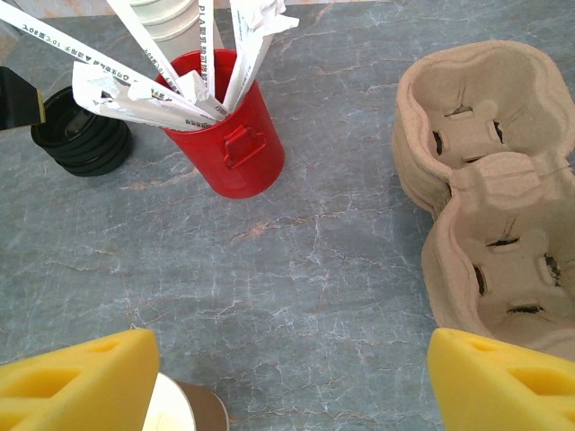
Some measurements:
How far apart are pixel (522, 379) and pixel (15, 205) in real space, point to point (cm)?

54.9 cm

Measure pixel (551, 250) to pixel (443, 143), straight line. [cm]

10.3 cm

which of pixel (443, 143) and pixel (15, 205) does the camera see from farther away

Pixel (15, 205)

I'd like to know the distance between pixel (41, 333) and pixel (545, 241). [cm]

45.7 cm

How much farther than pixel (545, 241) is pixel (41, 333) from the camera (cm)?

12.6 cm

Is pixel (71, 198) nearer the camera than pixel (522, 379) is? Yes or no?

No

